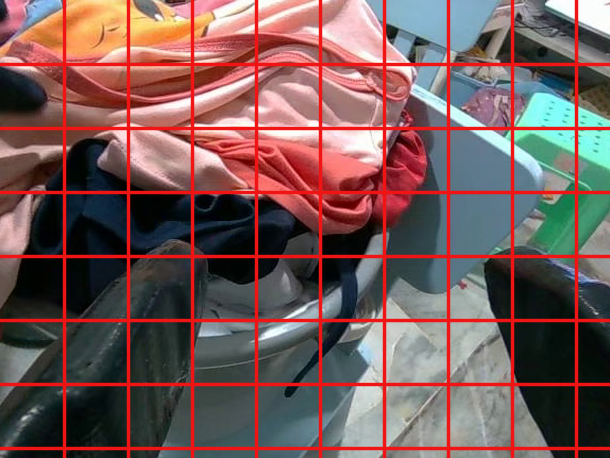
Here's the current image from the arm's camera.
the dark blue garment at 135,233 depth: 228 mm
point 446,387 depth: 946 mm
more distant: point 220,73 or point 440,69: point 440,69
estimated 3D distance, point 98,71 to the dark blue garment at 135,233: 111 mm
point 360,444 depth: 836 mm
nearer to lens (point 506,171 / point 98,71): point 98,71
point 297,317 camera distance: 285 mm
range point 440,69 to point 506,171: 846 mm
